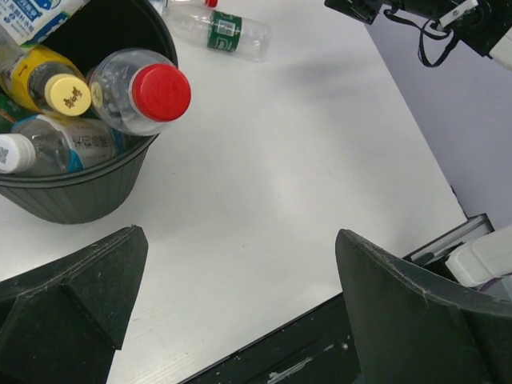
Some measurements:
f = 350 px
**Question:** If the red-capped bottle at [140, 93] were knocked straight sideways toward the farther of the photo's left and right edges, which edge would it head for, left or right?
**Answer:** Right.

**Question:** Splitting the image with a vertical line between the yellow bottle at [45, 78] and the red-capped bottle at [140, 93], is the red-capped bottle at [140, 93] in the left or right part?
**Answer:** Right.

